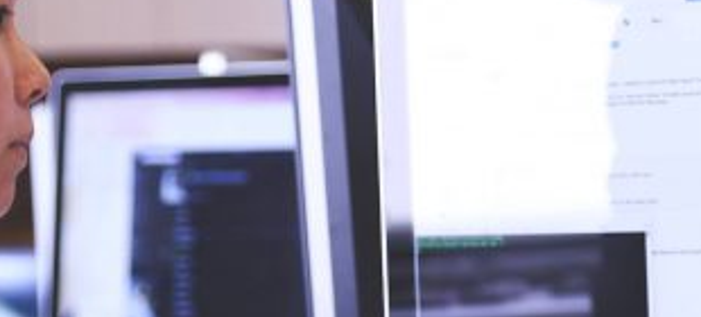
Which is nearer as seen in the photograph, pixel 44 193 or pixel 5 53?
pixel 5 53

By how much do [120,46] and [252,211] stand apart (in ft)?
9.82

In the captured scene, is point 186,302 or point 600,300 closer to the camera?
point 600,300

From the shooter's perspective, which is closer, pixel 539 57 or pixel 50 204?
pixel 539 57

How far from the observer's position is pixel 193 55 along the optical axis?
5.49 meters

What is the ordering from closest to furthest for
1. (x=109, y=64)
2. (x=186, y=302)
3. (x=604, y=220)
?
1. (x=604, y=220)
2. (x=186, y=302)
3. (x=109, y=64)

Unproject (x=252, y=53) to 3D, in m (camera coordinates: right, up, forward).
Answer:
(-0.24, 0.26, 5.41)

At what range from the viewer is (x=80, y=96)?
103 inches

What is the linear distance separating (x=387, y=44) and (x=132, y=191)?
128 cm

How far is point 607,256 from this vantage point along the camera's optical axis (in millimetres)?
1297

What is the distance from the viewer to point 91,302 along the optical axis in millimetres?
2532

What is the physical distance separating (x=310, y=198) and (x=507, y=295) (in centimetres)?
19

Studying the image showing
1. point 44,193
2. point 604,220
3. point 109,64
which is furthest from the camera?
point 109,64

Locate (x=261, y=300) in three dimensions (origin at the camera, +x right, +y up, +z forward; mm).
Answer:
(-103, -164, 2522)

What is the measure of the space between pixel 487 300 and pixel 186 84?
1255mm

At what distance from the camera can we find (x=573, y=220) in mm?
1309

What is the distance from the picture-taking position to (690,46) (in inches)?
50.1

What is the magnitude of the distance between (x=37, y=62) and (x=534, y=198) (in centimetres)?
37

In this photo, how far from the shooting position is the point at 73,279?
2.55 metres

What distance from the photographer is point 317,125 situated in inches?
57.4

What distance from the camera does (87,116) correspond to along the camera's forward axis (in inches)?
103

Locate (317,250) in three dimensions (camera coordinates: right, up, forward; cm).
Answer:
(-2, -6, 146)

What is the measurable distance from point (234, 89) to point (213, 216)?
0.15 meters
